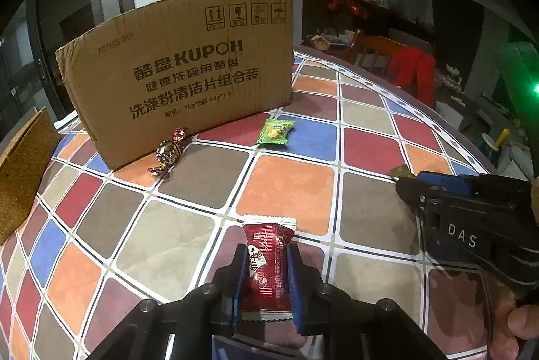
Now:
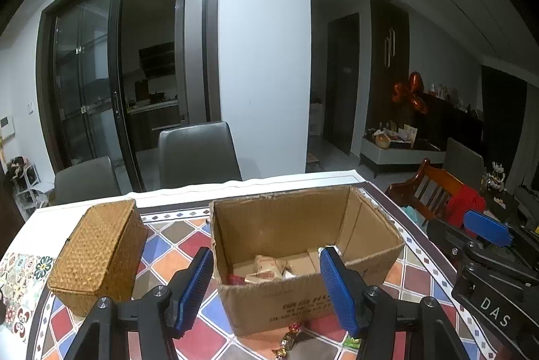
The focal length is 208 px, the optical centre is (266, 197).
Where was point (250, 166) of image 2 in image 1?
hidden
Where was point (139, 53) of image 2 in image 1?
[60, 25]
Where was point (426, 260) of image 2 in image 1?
[369, 84]
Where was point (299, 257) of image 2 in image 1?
hidden
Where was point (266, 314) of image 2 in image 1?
[120, 97]
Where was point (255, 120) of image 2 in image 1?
hidden
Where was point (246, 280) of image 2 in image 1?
hidden
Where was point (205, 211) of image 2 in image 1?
hidden
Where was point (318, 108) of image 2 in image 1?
hidden
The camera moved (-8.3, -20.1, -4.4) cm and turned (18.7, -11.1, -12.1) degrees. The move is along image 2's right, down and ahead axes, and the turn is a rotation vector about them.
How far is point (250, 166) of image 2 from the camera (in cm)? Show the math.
Same point in image 1: hidden, so can't triangulate
Estimated depth ~ 147.0 cm
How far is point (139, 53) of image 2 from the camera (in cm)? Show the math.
Same point in image 1: (60, 25)
Lens distortion: too large to triangulate
Estimated depth ~ 228.7 cm
